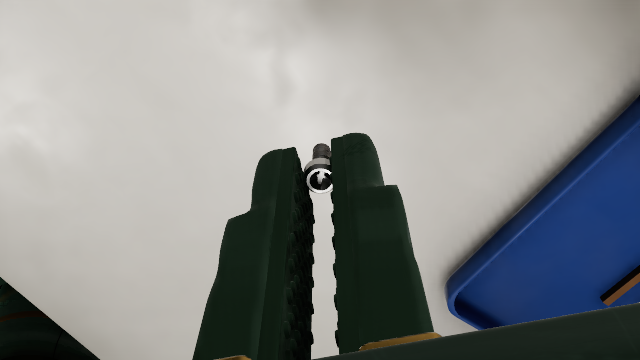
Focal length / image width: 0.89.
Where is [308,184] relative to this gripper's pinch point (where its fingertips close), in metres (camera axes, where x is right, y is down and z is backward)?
(-0.003, 0.003, 0.005)

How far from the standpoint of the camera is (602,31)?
0.22m

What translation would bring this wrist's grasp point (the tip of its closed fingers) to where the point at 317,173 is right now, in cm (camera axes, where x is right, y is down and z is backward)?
(-0.1, 0.0, 0.5)

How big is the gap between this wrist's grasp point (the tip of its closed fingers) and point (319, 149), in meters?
0.009

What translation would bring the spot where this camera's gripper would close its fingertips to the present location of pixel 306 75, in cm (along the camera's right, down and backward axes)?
(-0.6, -4.0, -7.6)

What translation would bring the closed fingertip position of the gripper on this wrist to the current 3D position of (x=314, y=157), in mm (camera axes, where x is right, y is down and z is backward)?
(-2, -4, -2)

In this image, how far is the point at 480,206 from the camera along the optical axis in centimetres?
26.0

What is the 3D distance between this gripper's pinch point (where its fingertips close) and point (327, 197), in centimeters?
10.5

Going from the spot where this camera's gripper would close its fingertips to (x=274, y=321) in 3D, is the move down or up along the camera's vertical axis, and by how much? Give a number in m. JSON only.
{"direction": "down", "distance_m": 0.025}

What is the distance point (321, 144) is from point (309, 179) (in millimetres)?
16

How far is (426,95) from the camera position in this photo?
23.3 centimetres

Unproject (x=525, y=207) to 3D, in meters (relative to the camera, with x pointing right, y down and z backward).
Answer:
(0.091, 0.012, -0.254)

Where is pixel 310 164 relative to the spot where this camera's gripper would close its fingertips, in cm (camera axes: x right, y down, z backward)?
(-0.3, -0.2, 0.5)

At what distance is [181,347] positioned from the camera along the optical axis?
0.998 ft

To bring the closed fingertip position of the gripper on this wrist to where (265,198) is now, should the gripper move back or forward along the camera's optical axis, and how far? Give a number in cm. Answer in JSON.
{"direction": "back", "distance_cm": 2.5}

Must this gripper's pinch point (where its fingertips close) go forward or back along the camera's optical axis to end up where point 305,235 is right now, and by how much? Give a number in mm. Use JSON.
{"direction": "back", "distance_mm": 18}

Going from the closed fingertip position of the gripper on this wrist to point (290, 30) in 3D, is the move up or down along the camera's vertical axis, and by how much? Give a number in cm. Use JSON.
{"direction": "up", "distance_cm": 5.6}

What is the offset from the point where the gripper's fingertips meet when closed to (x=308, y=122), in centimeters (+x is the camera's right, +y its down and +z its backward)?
(-0.5, -2.2, -8.6)
